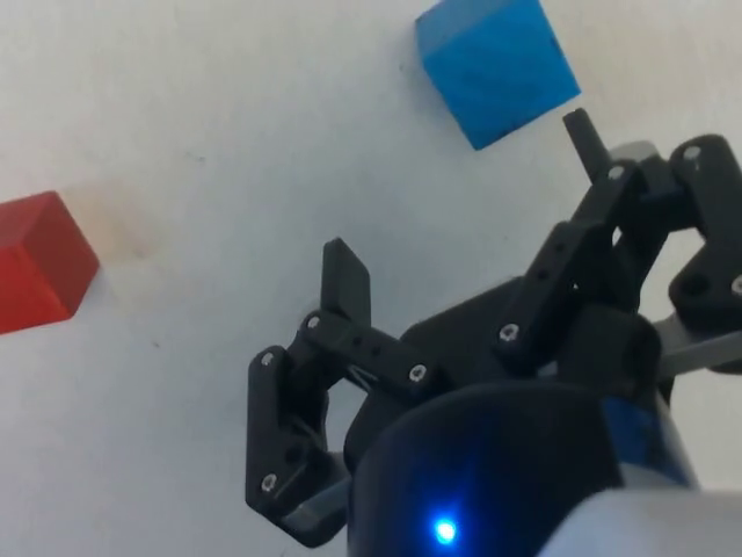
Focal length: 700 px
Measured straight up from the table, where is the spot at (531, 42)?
It's 5.3 cm up.
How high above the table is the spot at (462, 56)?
It's 5.1 cm up.
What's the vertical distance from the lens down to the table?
The camera is at 32.8 cm.
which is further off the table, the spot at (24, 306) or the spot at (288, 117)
The spot at (24, 306) is higher.
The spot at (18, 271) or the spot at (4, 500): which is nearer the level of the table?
The spot at (4, 500) is lower.
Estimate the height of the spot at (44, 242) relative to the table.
Its height is 3.2 cm.
